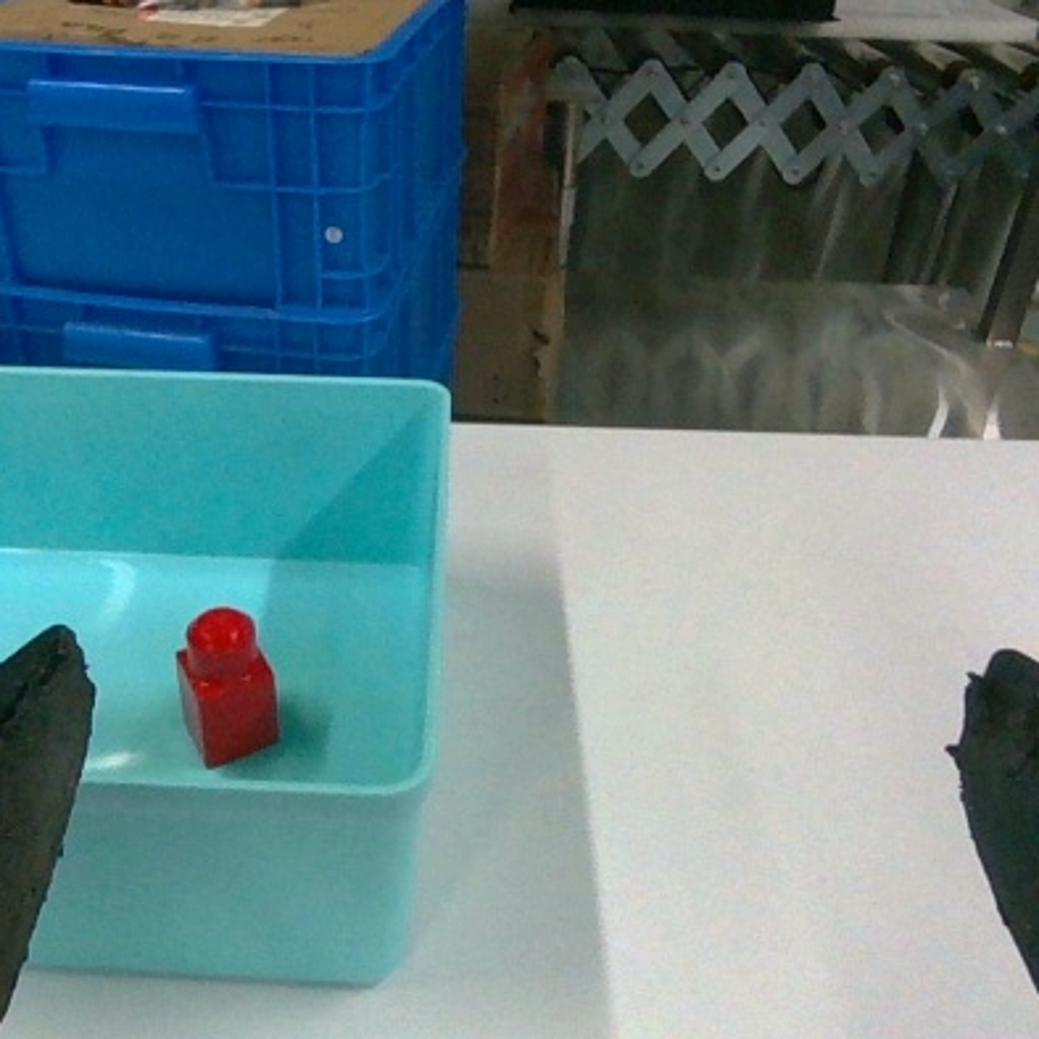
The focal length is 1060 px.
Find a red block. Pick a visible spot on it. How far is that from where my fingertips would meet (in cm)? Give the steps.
Where the fingertips would meet: at (506, 686), depth ~ 10.1 cm
Red block: at (228, 686), depth ~ 39.3 cm
Ahead = object depth - fingertip depth = 39.3 - 10.1 = 29.2 cm
Right of the fingertips ~ -7.7 cm
Down from the fingertips ~ 6.6 cm
Total distance = sqrt(ahead**2 + right**2 + down**2) = sqrt(29.2**2 + (-7.7)**2 + 6.6**2) = 30.9 cm
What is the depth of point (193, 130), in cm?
61.6
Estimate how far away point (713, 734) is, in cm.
44.0
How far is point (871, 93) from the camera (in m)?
1.422
